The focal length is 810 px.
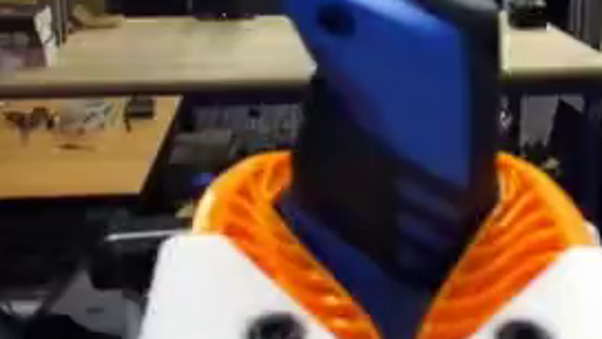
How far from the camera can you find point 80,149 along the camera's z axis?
1833mm

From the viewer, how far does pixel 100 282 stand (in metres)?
0.324

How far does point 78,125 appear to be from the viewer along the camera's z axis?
199.7 cm

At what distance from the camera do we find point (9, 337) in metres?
0.909

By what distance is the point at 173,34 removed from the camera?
3023mm

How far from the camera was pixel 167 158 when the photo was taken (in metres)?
1.940

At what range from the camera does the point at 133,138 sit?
1.896 metres

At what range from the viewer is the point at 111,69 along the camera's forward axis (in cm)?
249.2
